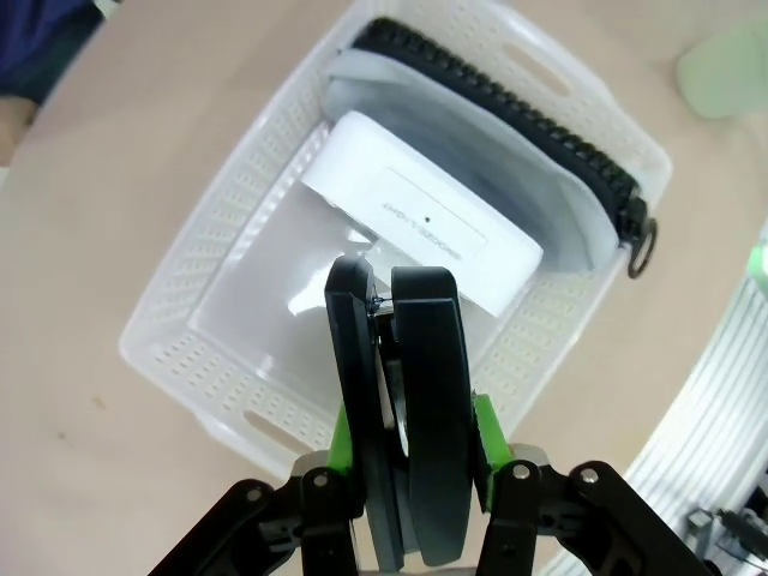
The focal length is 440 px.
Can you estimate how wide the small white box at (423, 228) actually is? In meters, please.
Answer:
0.047m
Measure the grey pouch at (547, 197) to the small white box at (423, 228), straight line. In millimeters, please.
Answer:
70mm
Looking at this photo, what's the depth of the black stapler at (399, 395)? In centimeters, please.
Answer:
12.7cm
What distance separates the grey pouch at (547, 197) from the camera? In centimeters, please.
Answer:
21.7cm
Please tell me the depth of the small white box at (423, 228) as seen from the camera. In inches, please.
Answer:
8.6in
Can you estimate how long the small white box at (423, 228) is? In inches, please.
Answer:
5.1in
